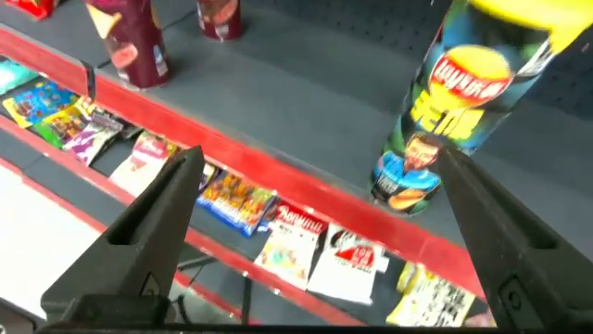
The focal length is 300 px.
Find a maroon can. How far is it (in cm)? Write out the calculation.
Position in the image: (124, 18)
Endpoints: (107, 48), (160, 27)
Size in pixels = sqrt((160 - 107)^2 + (48 - 27)^2) = 57 px
True size ≈ 6.1 cm
Depth = focal length * true size / size in pixels = 300 * 6.1 / 57 = 32.1 cm
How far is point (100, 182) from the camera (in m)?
0.805
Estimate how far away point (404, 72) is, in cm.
46.0
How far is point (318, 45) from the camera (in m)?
0.486
